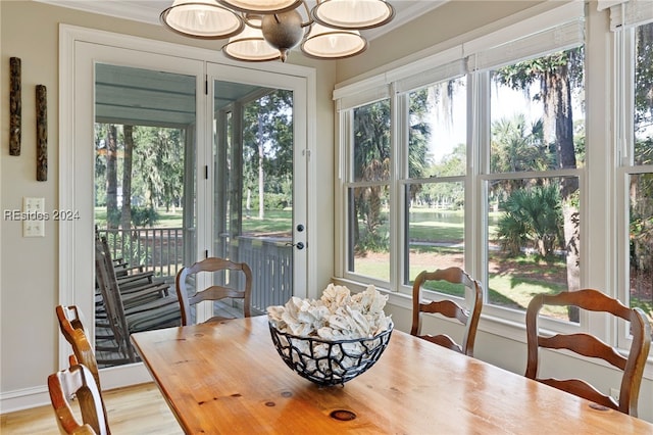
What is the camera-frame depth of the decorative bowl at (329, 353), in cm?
118.9
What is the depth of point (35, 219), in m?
2.797
